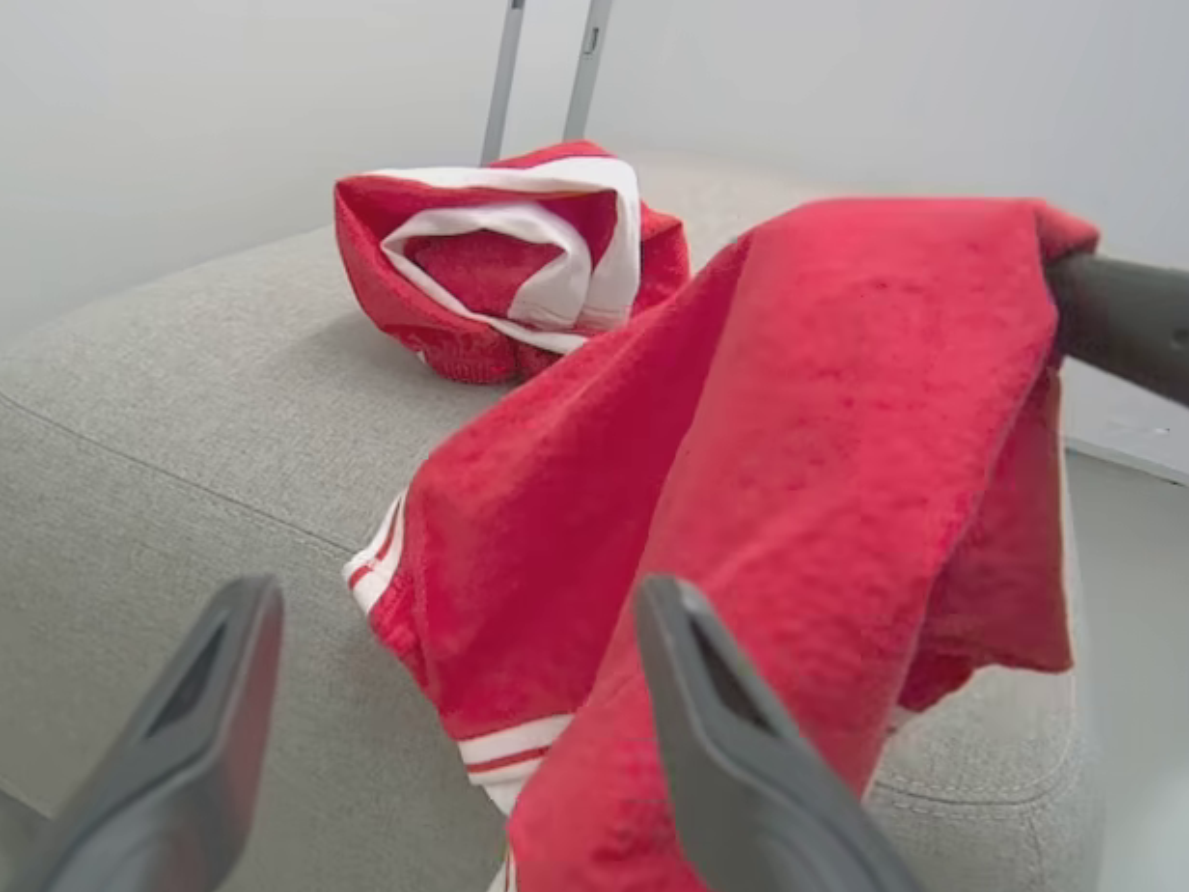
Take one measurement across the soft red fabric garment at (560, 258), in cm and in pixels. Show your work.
True size ≈ 15.3 cm
Endpoints: (353, 290), (684, 240)
Size in pixels = √((684 - 353)² + (290 - 240)²) = 335 px
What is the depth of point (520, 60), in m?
1.426
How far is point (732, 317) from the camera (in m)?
0.206
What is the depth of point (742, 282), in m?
0.209
